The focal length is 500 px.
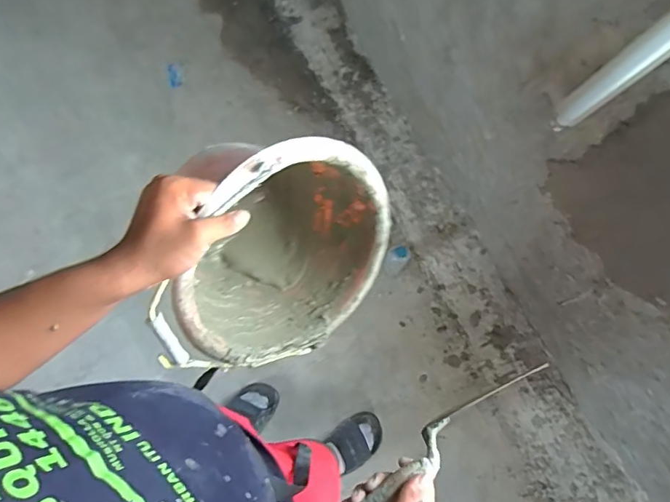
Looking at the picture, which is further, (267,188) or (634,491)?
(634,491)

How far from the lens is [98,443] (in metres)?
0.361

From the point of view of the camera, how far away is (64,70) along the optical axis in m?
1.731

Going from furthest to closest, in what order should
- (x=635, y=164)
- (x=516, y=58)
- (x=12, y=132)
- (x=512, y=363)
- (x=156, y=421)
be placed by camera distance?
1. (x=12, y=132)
2. (x=512, y=363)
3. (x=516, y=58)
4. (x=635, y=164)
5. (x=156, y=421)

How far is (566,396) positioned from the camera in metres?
1.471

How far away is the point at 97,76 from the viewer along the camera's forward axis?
68.45 inches

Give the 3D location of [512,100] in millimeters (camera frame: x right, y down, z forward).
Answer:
(392, -332, 1102)

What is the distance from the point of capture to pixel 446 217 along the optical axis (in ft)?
5.312

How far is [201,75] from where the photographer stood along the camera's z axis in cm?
174.7

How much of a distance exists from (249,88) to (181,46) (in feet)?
0.944

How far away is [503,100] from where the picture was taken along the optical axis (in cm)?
113.0

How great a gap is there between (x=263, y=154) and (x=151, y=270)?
0.515ft

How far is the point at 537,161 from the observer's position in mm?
1111

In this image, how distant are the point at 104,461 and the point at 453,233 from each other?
54.47 inches

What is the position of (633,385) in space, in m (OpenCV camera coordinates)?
(0.698, 0.316, 1.167)

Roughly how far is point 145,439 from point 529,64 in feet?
3.170

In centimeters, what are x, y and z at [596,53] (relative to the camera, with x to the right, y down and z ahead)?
(43.4, -32.7, 82.7)

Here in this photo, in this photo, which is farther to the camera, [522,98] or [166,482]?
[522,98]

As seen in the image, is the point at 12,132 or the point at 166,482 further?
the point at 12,132

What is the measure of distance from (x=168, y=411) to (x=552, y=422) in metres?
1.340

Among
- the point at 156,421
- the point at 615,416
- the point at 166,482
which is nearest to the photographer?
the point at 166,482

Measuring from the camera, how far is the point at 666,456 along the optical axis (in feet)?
3.880

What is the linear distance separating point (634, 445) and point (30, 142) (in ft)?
6.740
